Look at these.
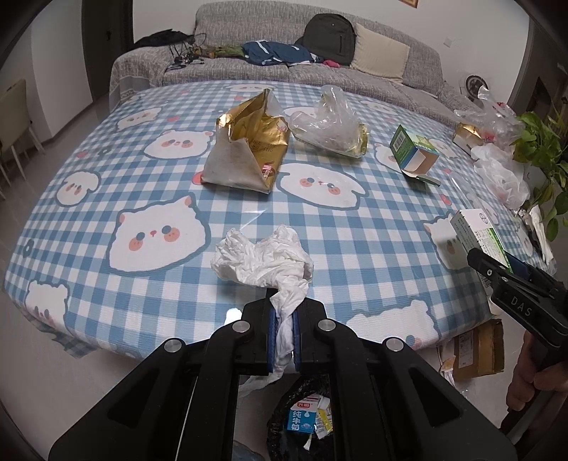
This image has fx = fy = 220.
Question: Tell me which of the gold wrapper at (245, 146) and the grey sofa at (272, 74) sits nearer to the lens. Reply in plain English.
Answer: The closer one is the gold wrapper.

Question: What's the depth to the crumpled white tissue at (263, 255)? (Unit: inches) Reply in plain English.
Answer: Looks like 4.8 inches.

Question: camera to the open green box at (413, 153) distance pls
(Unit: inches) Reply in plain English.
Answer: 10.2 inches or so.

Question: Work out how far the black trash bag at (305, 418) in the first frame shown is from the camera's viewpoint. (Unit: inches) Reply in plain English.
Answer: Estimated at 14.7 inches.

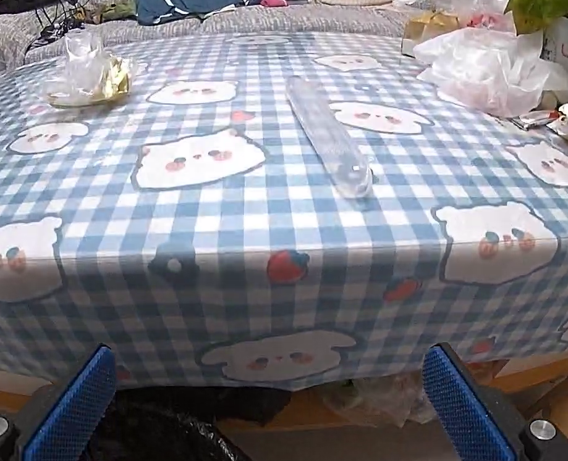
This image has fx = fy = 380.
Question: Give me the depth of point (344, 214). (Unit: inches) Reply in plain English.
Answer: I'd estimate 9.5 inches.

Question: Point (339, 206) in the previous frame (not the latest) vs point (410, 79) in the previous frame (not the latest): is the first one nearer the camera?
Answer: Yep

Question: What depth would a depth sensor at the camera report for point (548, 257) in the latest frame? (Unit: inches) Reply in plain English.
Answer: I'd say 9.2 inches.

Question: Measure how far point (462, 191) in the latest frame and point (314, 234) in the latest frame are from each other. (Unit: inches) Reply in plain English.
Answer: I get 5.0 inches.

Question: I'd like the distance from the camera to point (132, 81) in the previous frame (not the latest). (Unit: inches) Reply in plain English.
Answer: It's roughly 26.5 inches from the lens.

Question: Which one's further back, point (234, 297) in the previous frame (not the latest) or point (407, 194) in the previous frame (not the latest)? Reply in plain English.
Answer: Point (407, 194) in the previous frame (not the latest) sits farther back.

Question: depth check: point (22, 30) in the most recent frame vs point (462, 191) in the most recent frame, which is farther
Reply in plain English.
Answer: I think point (22, 30) in the most recent frame.

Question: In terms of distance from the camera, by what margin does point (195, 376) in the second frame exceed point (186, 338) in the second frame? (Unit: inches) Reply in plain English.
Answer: About 1.6 inches.

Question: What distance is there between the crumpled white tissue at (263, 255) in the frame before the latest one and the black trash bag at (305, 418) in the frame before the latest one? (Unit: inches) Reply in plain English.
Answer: Just about 19.7 inches.

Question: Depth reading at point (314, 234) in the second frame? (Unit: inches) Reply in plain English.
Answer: Its depth is about 8.9 inches.

